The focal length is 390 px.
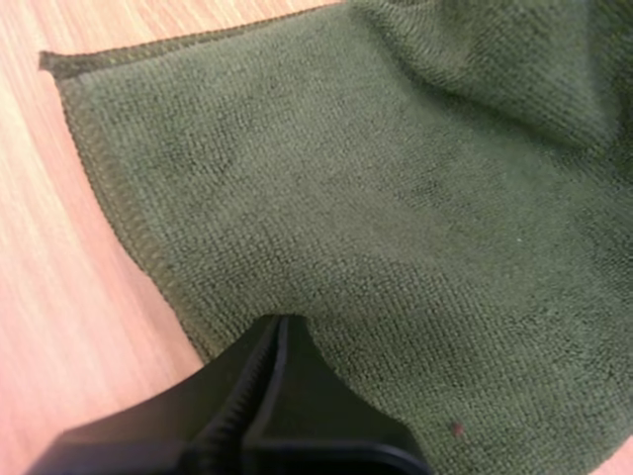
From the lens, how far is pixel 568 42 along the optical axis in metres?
0.14

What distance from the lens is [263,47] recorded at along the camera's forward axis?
0.14m

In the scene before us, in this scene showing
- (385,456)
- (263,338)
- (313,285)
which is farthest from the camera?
(313,285)

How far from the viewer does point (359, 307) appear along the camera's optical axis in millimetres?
123

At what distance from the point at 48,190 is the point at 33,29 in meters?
0.06

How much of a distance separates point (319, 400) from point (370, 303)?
0.187 feet

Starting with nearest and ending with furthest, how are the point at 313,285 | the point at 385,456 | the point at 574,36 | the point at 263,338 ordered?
the point at 385,456 → the point at 263,338 → the point at 313,285 → the point at 574,36

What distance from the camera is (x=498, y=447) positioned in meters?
0.12

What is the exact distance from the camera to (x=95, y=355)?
0.12m

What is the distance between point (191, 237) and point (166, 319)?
2.7 centimetres

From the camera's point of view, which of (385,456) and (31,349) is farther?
(31,349)

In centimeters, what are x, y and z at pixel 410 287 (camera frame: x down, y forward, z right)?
(1.7, 12.5, 2.9)

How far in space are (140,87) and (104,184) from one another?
35mm

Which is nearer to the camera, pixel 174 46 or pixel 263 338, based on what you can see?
pixel 263 338

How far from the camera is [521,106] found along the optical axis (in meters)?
0.15

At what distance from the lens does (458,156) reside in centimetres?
15.1

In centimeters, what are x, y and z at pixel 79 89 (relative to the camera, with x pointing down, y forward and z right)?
(-4.7, 12.3, -7.8)

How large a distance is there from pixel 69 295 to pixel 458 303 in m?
0.12

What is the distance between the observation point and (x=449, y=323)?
0.13m

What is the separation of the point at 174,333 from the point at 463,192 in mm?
115

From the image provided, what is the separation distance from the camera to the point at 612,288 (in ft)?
0.48

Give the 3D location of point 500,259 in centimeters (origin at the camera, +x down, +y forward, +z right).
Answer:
(0.9, 14.2, 6.6)
